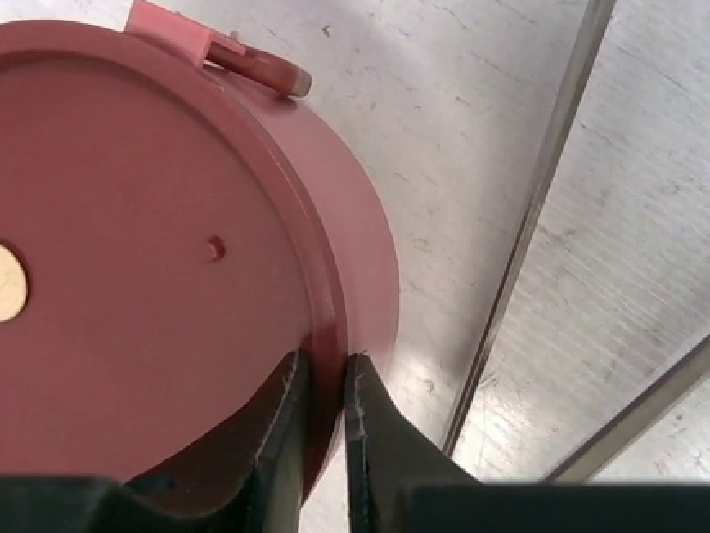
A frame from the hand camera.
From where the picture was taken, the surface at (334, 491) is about 23 cm away.
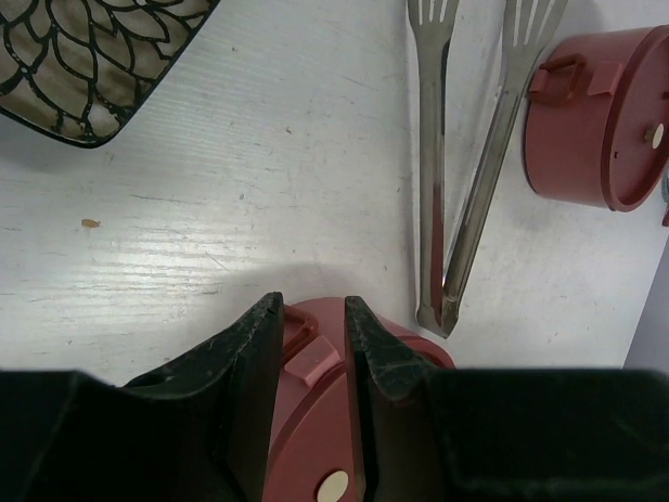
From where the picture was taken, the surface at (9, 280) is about 17 cm away.
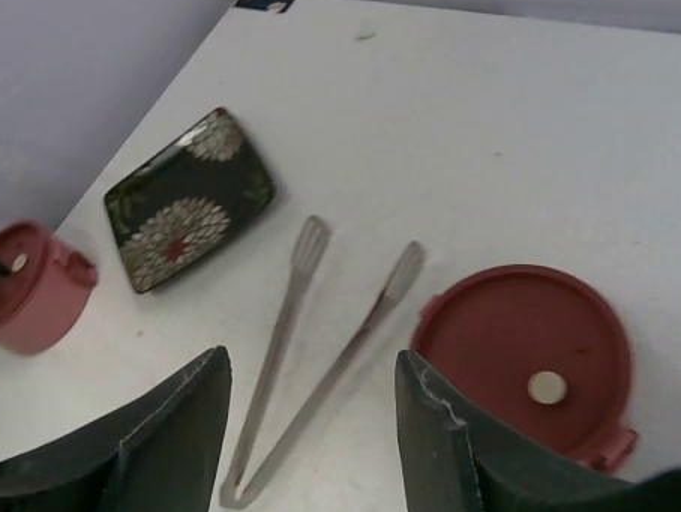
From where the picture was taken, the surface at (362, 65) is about 70 cm away.
